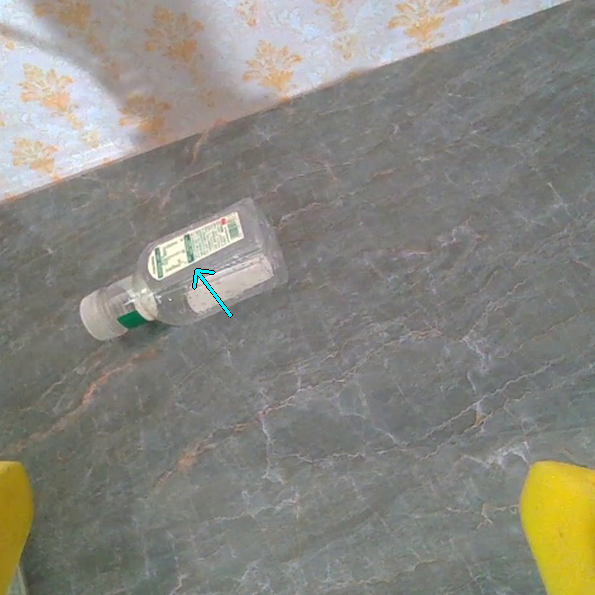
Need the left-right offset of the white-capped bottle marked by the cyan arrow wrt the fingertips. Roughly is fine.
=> Approximately 6 cm left.
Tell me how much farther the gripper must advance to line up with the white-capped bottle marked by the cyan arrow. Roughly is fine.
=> 26 cm along the approach axis.
